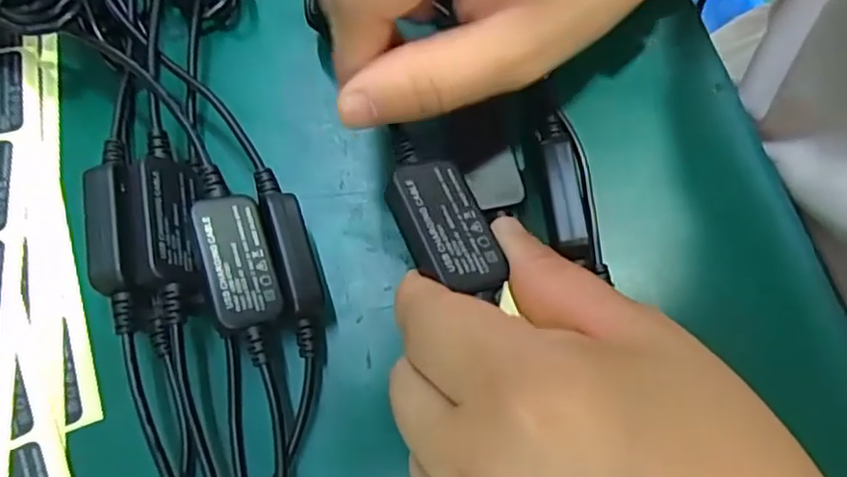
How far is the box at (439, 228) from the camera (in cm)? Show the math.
Edges: (407, 164), (476, 294)
Physical size: about 4.1 cm
Size in the image = sqrt((476 - 407)^2 + (294 - 164)^2) = 147 px
Focal length: about 620 px
Depth = focal length * physical size / size in the image = 620 * 4.1 / 147 = 17.3 cm
